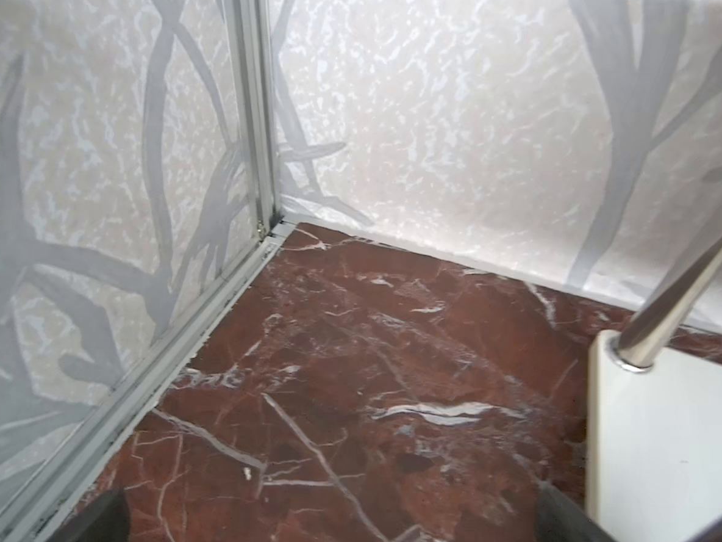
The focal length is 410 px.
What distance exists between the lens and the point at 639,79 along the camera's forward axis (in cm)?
37.0

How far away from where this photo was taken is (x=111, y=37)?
1.001ft

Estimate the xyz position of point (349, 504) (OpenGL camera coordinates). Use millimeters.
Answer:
(-9, -151, -280)

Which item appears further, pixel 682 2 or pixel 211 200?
pixel 211 200

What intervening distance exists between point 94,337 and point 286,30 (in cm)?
34.3

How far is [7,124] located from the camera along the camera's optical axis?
0.250 metres

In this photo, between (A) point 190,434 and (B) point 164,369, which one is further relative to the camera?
(B) point 164,369

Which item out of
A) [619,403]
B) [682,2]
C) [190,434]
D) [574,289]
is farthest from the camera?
[574,289]

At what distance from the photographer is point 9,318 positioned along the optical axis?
10.93 inches

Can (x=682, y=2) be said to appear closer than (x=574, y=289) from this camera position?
Yes

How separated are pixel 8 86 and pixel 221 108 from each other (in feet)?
0.707

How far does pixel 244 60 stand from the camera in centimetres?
43.7

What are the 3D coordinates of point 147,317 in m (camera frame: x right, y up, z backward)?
(-0.220, -0.045, -0.408)

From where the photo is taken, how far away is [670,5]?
13.28 inches

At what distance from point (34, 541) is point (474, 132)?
48.5cm

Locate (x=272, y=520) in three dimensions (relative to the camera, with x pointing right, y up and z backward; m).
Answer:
(-0.060, -0.156, -0.268)

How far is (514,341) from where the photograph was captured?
401 millimetres

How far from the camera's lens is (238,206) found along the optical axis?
1.707 ft

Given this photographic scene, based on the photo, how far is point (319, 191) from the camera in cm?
53.4

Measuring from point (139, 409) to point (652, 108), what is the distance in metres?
0.496

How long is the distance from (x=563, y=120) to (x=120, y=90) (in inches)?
15.47

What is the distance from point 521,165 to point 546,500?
0.397 meters

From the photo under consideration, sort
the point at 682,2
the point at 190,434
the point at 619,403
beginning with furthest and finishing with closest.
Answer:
the point at 682,2 > the point at 190,434 > the point at 619,403
